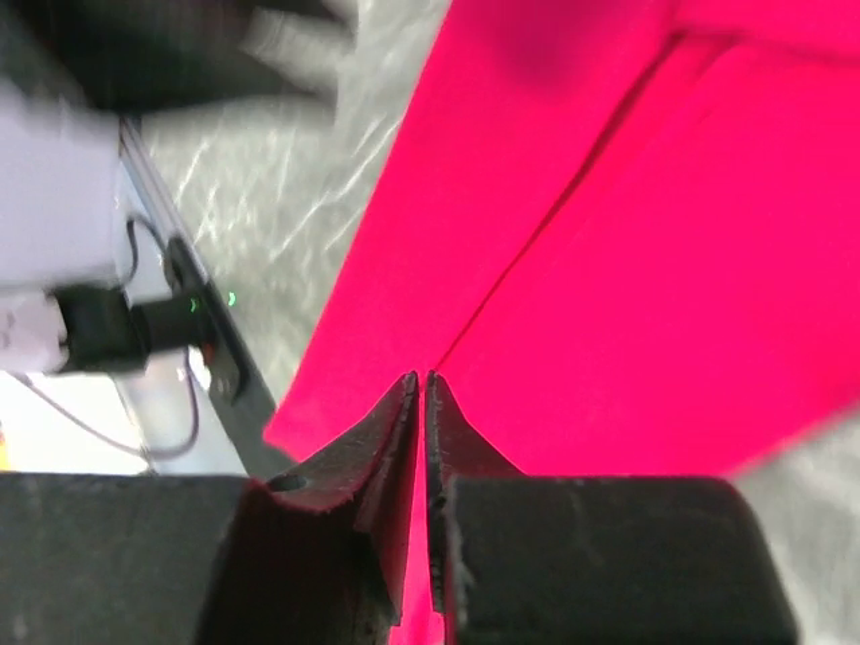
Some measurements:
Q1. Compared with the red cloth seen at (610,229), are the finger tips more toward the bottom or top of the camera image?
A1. The finger tips are nearer the bottom of the camera image than the red cloth seen at (610,229).

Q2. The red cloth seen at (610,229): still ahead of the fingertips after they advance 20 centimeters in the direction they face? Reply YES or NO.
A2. NO.

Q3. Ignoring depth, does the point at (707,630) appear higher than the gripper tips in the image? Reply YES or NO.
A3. NO.

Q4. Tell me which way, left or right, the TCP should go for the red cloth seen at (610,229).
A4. Right, judging by the image.

